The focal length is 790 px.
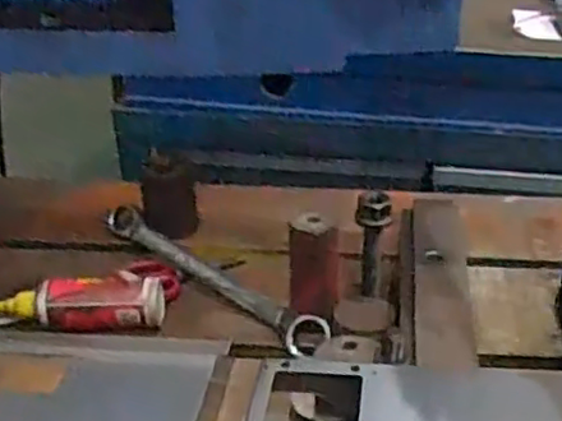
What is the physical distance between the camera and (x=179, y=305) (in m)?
0.672

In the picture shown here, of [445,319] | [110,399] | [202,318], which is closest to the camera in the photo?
[445,319]

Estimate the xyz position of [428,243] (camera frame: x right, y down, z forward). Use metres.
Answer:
(0.116, 0.025, 0.610)

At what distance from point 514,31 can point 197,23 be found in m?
0.722

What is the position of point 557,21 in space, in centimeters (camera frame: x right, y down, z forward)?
(44.2, -30.2, 126.4)

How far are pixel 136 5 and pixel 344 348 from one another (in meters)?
0.363

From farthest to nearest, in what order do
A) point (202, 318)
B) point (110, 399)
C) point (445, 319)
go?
point (202, 318), point (110, 399), point (445, 319)

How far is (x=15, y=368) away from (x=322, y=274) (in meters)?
0.237

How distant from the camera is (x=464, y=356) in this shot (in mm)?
480

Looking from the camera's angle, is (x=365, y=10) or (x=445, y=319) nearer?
(x=445, y=319)

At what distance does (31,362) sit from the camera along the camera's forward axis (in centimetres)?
59.8

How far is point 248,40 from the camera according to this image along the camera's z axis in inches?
27.88

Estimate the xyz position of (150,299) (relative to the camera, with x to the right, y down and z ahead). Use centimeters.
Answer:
(-10.4, 7.2, 64.5)

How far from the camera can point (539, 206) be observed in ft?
2.708

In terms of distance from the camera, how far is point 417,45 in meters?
0.710

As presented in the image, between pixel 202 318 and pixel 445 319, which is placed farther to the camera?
pixel 202 318

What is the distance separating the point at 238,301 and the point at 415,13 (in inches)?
11.52

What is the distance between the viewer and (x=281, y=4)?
70.3cm

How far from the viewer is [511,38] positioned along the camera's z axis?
123.5cm

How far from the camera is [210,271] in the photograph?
0.711 metres

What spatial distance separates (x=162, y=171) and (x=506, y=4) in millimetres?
778

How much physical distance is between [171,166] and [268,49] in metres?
0.165
